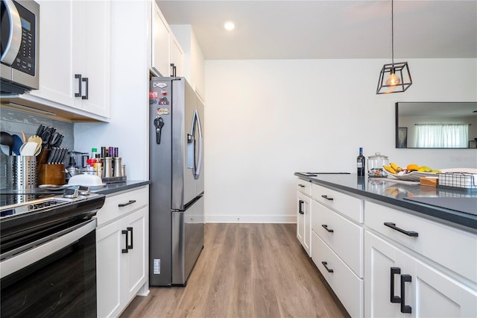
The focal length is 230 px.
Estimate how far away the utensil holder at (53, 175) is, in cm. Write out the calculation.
Opposite edges: (38, 174), (65, 174)
Actual span: about 15.2 cm
Span in pixels = 65 - 38 = 27 px
Depth = focal length * actual span / span in pixels = 230 * 15.2 / 27 = 129.5 cm
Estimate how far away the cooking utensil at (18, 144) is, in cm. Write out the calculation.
Opposite edges: (16, 134), (16, 155)
Actual span: about 11.8 cm
Span in pixels = 155 - 134 = 21 px
Depth = focal length * actual span / span in pixels = 230 * 11.8 / 21 = 129.2 cm
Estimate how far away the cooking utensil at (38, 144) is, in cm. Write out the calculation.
Opposite edges: (31, 136), (39, 151)
Actual span: about 10.0 cm
Span in pixels = sqrt((39 - 31)^2 + (151 - 136)^2) = 17 px
Depth = focal length * actual span / span in pixels = 230 * 10.0 / 17 = 135.3 cm
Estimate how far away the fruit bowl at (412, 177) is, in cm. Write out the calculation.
Opposite edges: (387, 176), (437, 176)
Actual span: about 34.5 cm
Span in pixels = 437 - 387 = 50 px
Depth = focal length * actual span / span in pixels = 230 * 34.5 / 50 = 158.7 cm
